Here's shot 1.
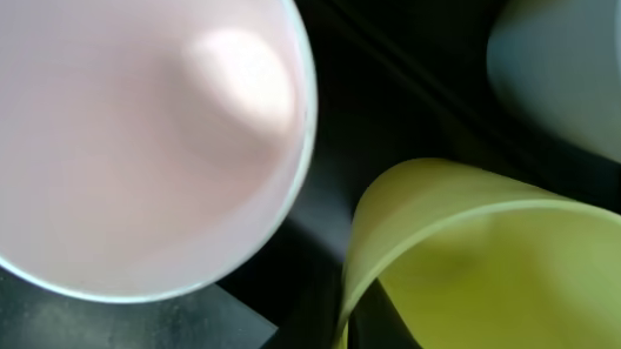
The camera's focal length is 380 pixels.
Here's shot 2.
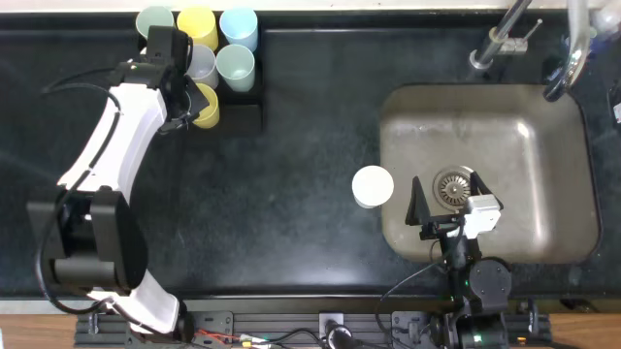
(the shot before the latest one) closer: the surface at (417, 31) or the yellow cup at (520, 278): yellow cup at (520, 278)
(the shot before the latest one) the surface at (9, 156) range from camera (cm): 8
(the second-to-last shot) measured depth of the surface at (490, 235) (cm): 14
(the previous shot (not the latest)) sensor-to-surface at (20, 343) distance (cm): 17
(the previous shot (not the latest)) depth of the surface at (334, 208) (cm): 16
